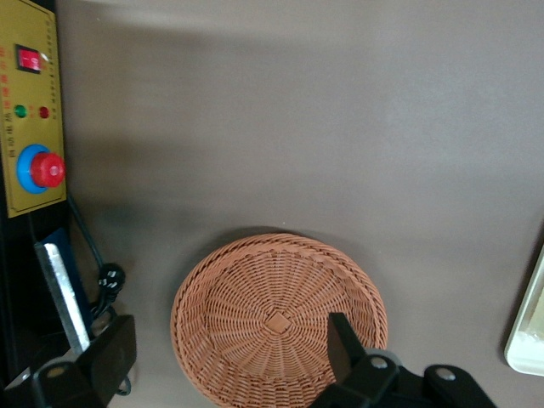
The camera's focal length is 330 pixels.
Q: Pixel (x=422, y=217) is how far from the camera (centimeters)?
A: Around 45.7 cm.
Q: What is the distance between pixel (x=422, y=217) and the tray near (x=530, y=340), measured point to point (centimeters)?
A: Estimated: 26.0 cm.
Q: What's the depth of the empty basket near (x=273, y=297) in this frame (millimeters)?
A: Approximately 478 mm.
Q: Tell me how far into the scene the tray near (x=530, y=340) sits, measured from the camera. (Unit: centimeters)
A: Depth: 49.1 cm.
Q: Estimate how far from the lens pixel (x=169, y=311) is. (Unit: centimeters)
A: I'd estimate 50.4 cm.
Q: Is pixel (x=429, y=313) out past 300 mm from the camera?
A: Yes.
